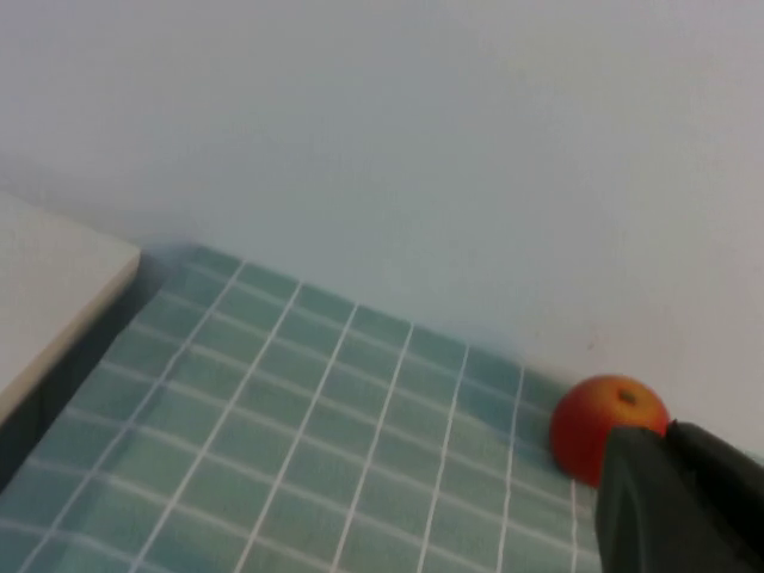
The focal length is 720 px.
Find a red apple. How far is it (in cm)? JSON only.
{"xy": [593, 419], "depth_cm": 49.9}
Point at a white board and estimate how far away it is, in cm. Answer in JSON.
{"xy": [49, 279], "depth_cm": 52.4}
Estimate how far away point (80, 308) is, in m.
0.51
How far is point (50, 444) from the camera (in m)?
0.42
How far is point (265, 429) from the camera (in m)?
0.47
